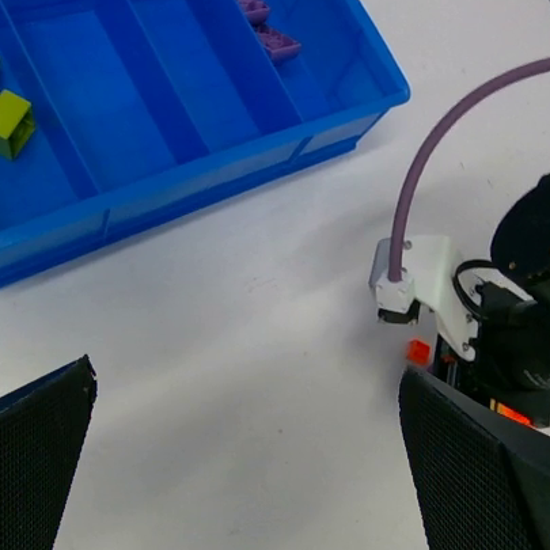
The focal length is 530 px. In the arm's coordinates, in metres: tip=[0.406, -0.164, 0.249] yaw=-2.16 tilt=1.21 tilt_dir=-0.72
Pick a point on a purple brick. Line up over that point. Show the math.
Purple brick: at (283, 48)
Going straight down, the gripper lands at: (139, 432)
Gap right in the image ≈ 0.084 m
Gap up in the image ≈ 0.310 m
Image right, in the arm's axes = (cos(yaw), sin(yaw)) = (cos(-2.16), sin(-2.16)) = (-0.556, -0.831)
Image up, in the arm's axes = (-sin(yaw), cos(yaw)) = (0.831, -0.556)
Move = gap right × image right + gap up × image up = 0.084 × (-0.556, -0.831) + 0.310 × (0.831, -0.556) = (0.211, -0.242) m
Goal = tip + move = (0.406, -0.164) + (0.211, -0.242) = (0.617, -0.406) m
Length of the move = √(0.211² + (-0.242)²) = 0.321 m
Already lined up (within 0.02 m)? 0.321 ≥ 0.02, so no
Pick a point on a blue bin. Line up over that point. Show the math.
Blue bin: at (167, 114)
Going straight down, the gripper lands at: (139, 432)
Gap right in the image ≈ -0.004 m
Gap up in the image ≈ 0.229 m
Image right, in the arm's axes = (cos(yaw), sin(yaw)) = (cos(-2.16), sin(-2.16)) = (-0.556, -0.831)
Image up, in the arm's axes = (-sin(yaw), cos(yaw)) = (0.831, -0.556)
Move = gap right × image right + gap up × image up = -0.004 × (-0.556, -0.831) + 0.229 × (0.831, -0.556) = (0.193, -0.124) m
Goal = tip + move = (0.406, -0.164) + (0.193, -0.124) = (0.599, -0.288) m
Length of the move = √(0.193² + (-0.124)²) = 0.229 m
Already lined up (within 0.02 m)? 0.229 ≥ 0.02, so no
